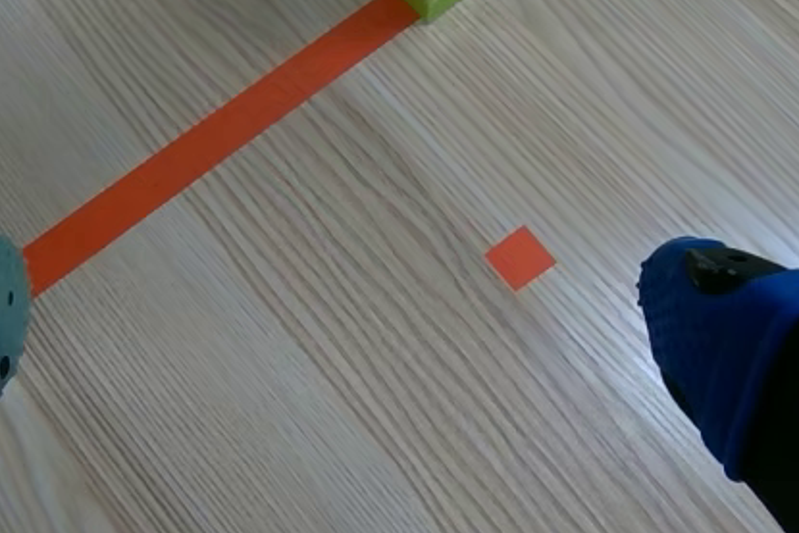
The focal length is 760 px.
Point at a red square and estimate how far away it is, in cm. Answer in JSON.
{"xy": [518, 258], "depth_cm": 28.8}
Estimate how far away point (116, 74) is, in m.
0.314
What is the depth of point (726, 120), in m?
0.304
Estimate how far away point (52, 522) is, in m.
0.263
